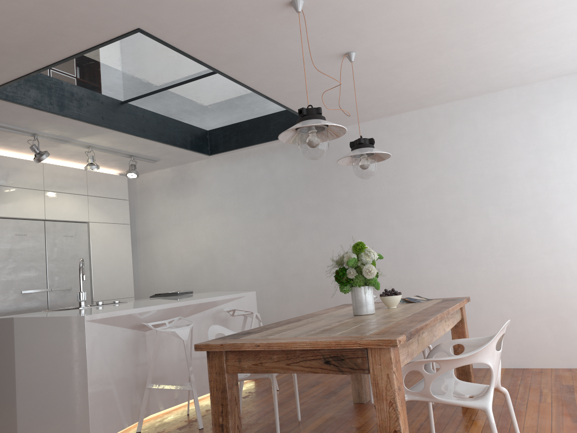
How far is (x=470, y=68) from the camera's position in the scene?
13.1 feet

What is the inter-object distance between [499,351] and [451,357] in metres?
0.29

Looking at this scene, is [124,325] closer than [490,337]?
No

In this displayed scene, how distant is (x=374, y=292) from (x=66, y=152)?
11.6 feet

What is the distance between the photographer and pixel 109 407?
3373mm

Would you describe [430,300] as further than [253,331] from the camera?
Yes

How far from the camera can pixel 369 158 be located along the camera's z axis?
335 cm

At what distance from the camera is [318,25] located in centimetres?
307

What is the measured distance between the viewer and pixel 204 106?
5174 millimetres

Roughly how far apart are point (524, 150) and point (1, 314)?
16.6 feet

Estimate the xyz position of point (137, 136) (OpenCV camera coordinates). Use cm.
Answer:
(-149, -79, 495)

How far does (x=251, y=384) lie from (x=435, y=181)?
2.65 metres

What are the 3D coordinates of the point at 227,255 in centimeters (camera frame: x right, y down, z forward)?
(-72, 46, 592)

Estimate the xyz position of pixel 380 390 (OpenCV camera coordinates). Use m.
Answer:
(0.36, 0.68, 1.95)

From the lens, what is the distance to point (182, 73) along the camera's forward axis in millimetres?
4290

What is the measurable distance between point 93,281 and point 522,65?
4.85 meters

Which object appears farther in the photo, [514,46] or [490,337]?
[514,46]

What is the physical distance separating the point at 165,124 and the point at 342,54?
2463 millimetres

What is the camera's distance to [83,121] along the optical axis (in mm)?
4361

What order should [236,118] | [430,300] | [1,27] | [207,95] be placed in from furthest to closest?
[236,118] > [207,95] > [430,300] > [1,27]

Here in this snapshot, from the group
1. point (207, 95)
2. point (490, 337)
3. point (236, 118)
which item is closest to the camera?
point (490, 337)

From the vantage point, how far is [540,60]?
397 centimetres

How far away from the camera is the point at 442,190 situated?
480 cm
